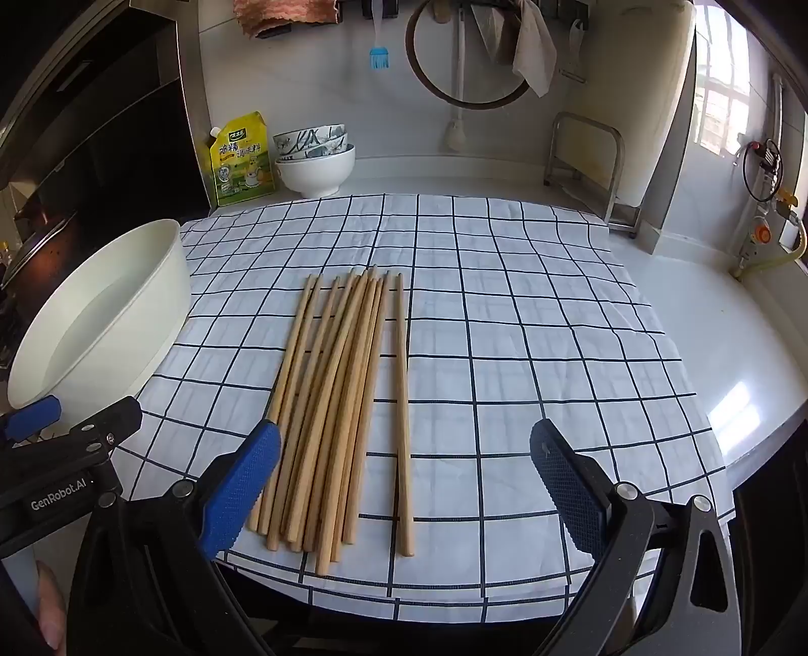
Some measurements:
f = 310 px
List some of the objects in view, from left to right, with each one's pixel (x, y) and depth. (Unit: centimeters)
- blue silicone brush: [237, 479]; 7.4 cm
- yellow seasoning pouch: [241, 167]; 45.7 cm
- wooden chopstick: [265, 499]; 15.0 cm
- patterned ceramic bowl: [291, 144]; 36.2 cm
- white bowl: [321, 176]; 41.2 cm
- wooden chopstick: [332, 332]; 23.5 cm
- patterned ceramic bowl: [339, 144]; 39.4 cm
- wooden chopstick: [352, 510]; 14.8 cm
- checkered tablecloth: [521, 315]; 25.5 cm

